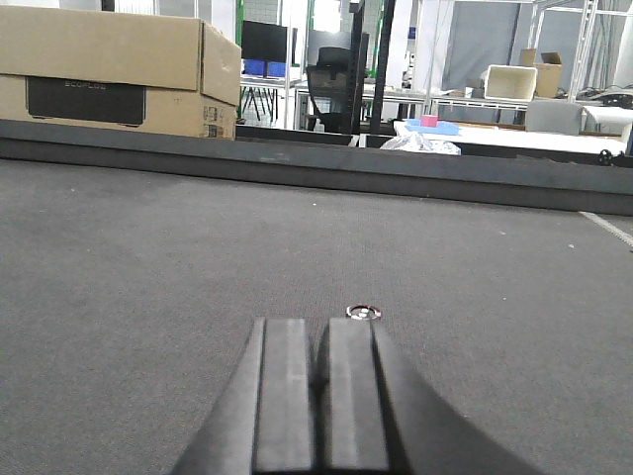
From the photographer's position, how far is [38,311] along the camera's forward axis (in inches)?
17.36

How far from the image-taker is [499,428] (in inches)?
13.27

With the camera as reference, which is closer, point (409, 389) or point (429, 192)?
point (409, 389)

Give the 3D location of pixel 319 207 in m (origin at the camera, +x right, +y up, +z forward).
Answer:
(0.007, 0.024, 0.809)

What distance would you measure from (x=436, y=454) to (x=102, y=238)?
61.2 centimetres

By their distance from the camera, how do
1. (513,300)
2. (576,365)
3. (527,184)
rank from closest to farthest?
(576,365) < (513,300) < (527,184)

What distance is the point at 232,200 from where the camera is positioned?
32.12 inches

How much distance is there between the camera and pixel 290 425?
0.266 ft

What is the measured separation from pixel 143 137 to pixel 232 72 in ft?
0.852

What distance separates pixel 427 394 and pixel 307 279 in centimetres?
45.3

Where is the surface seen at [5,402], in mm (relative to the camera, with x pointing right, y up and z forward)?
(-207, -120, 327)

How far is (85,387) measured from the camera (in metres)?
0.347

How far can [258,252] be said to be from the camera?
60.6 centimetres

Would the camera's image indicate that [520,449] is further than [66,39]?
No

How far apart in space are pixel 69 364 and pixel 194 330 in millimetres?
99

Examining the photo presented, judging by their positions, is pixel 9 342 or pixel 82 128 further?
pixel 82 128

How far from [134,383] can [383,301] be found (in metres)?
0.251

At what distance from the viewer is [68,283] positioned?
497 millimetres

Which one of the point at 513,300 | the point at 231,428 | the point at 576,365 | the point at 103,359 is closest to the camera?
the point at 231,428

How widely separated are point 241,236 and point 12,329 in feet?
0.985

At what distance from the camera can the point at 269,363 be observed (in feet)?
0.313

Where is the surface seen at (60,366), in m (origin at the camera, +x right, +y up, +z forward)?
(-0.191, -0.108, 0.368)

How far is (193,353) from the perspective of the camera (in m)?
0.395
